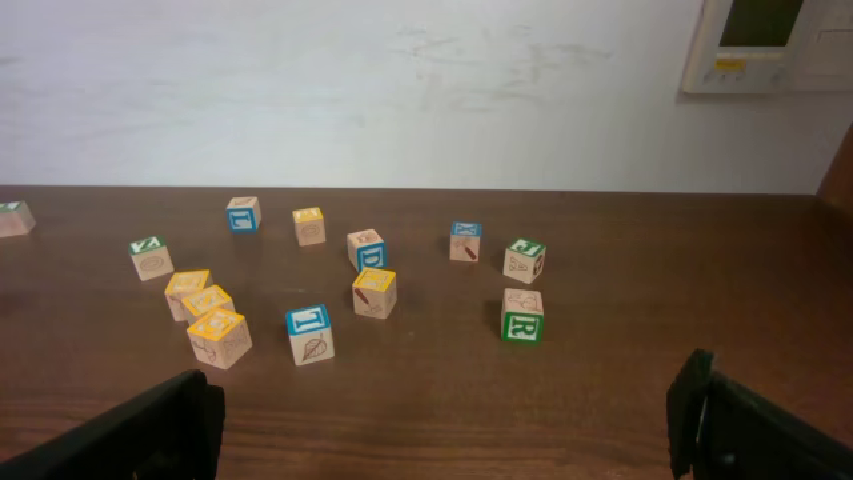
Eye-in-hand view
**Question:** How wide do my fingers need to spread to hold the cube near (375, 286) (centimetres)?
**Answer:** 3.6

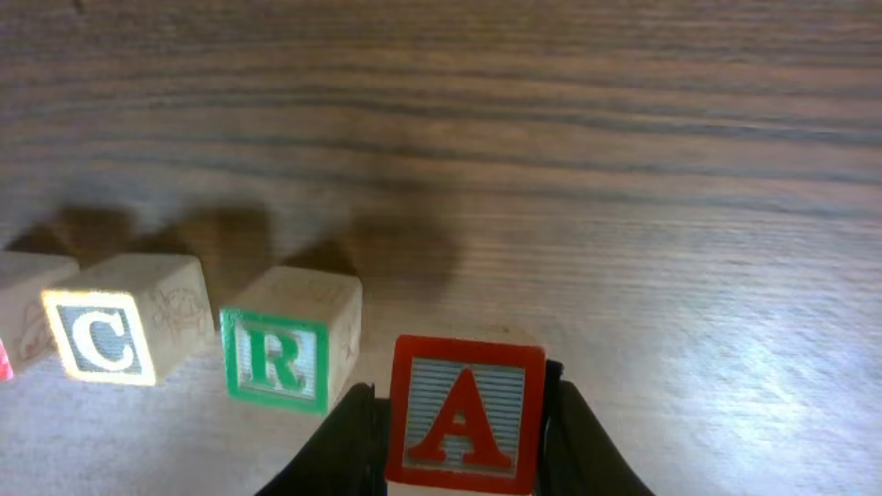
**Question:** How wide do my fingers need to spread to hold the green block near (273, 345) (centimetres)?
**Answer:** 2.7

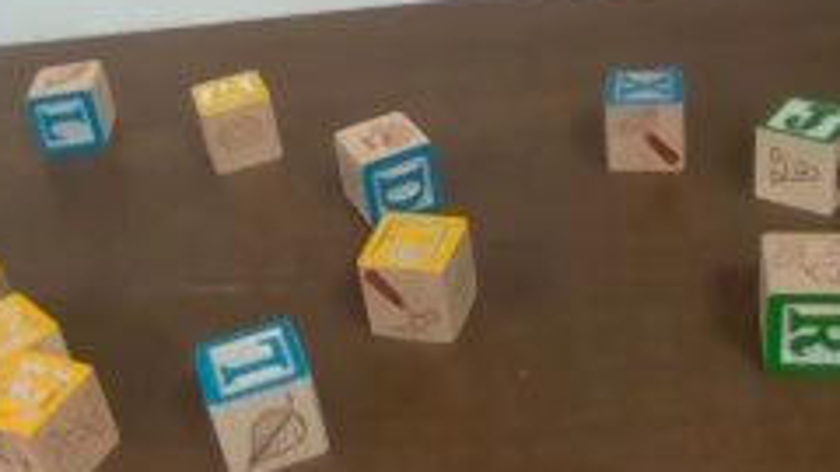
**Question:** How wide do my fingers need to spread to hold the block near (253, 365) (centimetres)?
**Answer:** 3.0

